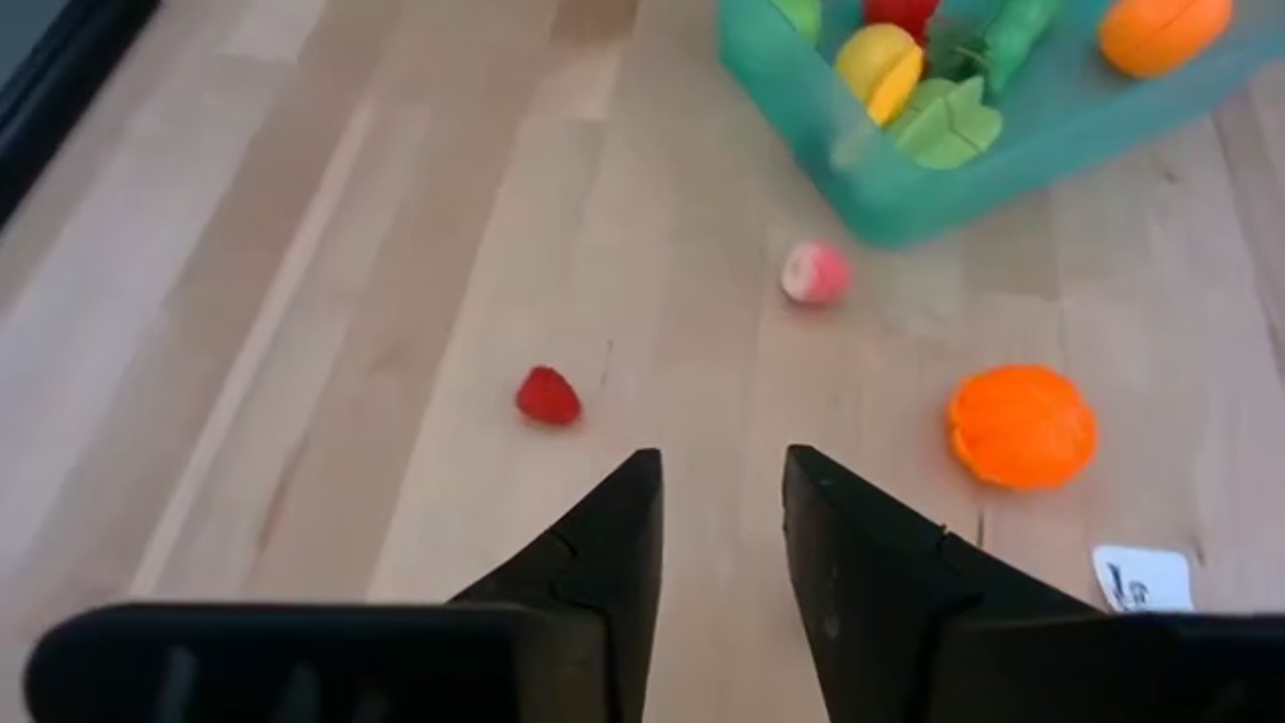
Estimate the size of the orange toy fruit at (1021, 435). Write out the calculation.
Actual size ≈ 5.0 cm
Opposite edges: (1021, 366), (1021, 489)
Size in the image = 489 - 366 = 123 px
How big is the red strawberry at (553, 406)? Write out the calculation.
Actual size ≈ 2.5 cm
Opposite edges: (527, 379), (569, 422)
Size in the image = √((569 - 527)² + (422 - 379)²) = 60 px
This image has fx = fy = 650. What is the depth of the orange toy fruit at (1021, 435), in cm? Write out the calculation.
Depth = focal length × actual size / size in the image = 650 × 5.0 / 123 = 26.4 cm
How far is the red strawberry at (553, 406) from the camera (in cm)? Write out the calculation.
Depth = focal length × actual size / size in the image = 650 × 2.5 / 60 = 27.1 cm
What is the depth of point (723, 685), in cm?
23.0
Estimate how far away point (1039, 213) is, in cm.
33.5
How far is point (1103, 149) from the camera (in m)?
0.332
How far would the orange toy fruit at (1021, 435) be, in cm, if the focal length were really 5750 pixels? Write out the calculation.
Depth = focal length × actual size / size in the image = 5750 × 5.0 / 123 = 233.7 cm
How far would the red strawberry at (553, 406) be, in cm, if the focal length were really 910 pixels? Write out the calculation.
Depth = focal length × actual size / size in the image = 910 × 2.5 / 60 = 37.9 cm
